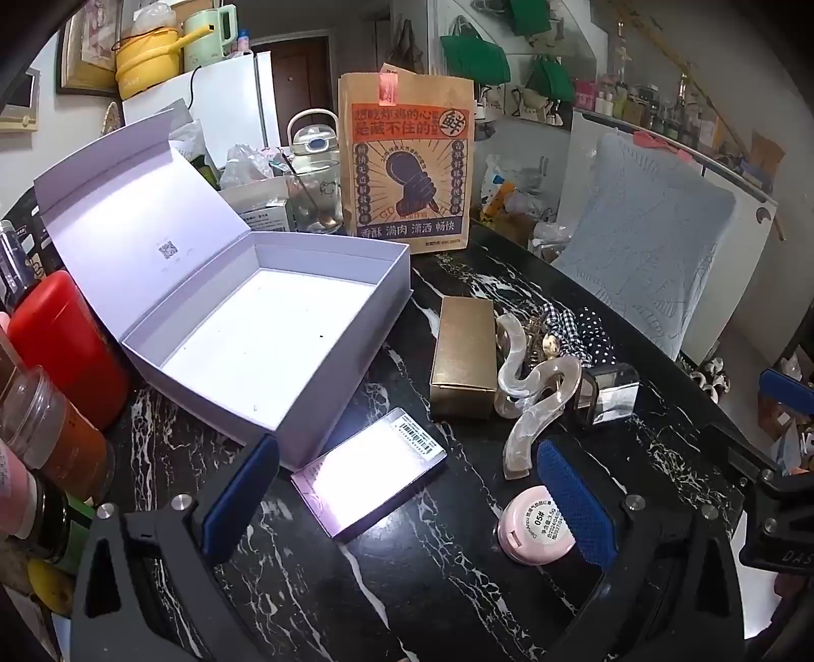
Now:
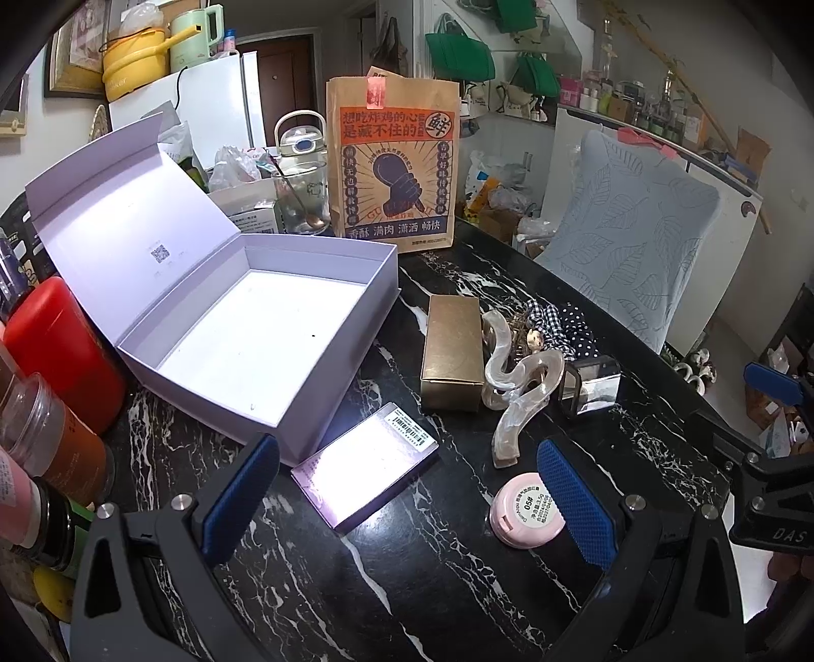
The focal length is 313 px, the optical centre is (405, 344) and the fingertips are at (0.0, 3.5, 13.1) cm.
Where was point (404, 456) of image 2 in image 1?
[410, 465]
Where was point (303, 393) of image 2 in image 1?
[307, 395]
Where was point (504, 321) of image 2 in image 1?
[519, 325]
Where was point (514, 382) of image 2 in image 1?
[528, 389]
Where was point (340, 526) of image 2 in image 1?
[339, 535]
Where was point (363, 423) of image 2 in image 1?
[369, 428]
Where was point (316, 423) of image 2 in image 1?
[319, 426]
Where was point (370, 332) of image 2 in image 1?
[380, 334]
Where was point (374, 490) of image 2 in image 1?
[378, 499]
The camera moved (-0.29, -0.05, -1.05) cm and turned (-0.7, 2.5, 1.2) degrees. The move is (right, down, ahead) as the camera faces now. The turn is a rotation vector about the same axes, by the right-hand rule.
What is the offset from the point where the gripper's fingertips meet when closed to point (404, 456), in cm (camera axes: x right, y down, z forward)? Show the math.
Same point in image 1: (410, 465)
Lens distortion: small
With the camera's turn undone = (410, 465) rotated by (0.7, -2.5, -1.2) degrees = (399, 461)
Disparity in x = 399 - 404 = -5 px, too small to triangulate
Depth by eye: about 19.4 cm
Right of the camera: about -0.1 cm
Down from the camera: about 7.3 cm
From the fingertips = (right, down, depth) - fingertips = (-0.1, 7.3, 19.4) - (0.0, 3.5, 13.1) = (-0.1, 3.8, 6.3) cm
If I closed now, would that point be between the fingertips? no
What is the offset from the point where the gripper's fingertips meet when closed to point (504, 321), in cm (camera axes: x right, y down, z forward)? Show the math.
Same point in image 1: (519, 325)
Lens distortion: small
With the camera's turn undone = (519, 325) rotated by (0.7, -2.5, -1.2) degrees = (503, 319)
Disparity in y = 319 - 321 = -2 px, too small to triangulate
Depth by eye: about 24.8 cm
Right of the camera: about 8.1 cm
Down from the camera: about -1.9 cm
From the fingertips = (right, down, depth) - fingertips = (8.1, -1.9, 24.8) - (0.0, 3.5, 13.1) = (8.1, -5.4, 11.7) cm
If I closed now, would that point be between the fingertips? no
